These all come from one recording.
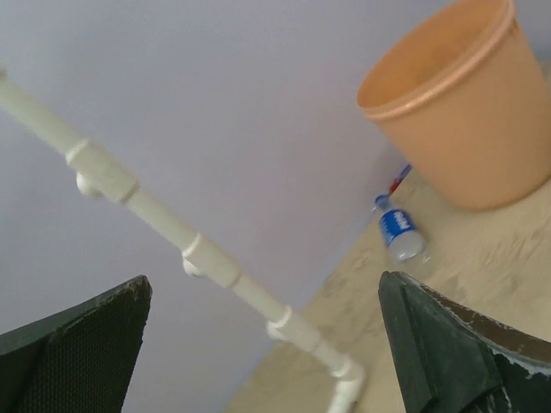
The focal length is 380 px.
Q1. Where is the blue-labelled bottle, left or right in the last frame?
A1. Right.

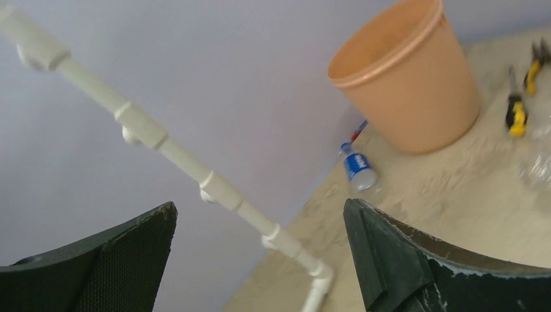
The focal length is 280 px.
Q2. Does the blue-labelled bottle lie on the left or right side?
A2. Right.

